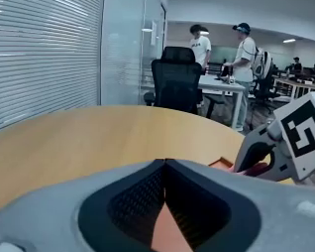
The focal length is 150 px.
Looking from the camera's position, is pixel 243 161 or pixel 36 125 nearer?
pixel 243 161

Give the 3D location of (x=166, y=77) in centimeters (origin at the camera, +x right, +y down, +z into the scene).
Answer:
(9.3, -49.7, 146.2)

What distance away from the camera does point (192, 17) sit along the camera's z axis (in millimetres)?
3513

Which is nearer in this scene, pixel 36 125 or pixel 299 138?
pixel 299 138

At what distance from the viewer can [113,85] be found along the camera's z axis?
1.551 metres

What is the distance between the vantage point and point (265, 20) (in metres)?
3.027

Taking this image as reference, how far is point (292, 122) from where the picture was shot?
0.149 metres

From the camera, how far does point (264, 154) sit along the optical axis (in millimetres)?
254

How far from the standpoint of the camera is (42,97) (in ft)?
2.507

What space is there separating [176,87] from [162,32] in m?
3.132

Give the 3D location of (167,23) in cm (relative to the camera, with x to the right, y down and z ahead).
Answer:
(29.0, -314.7, 388.5)

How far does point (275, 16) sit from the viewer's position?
2862 mm

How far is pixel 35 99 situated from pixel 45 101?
3.10 inches

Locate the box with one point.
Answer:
(175, 236)

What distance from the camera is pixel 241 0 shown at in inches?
113.80

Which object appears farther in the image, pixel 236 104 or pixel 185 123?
pixel 236 104

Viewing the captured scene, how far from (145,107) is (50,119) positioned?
0.512 m

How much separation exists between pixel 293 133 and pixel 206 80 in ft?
6.599
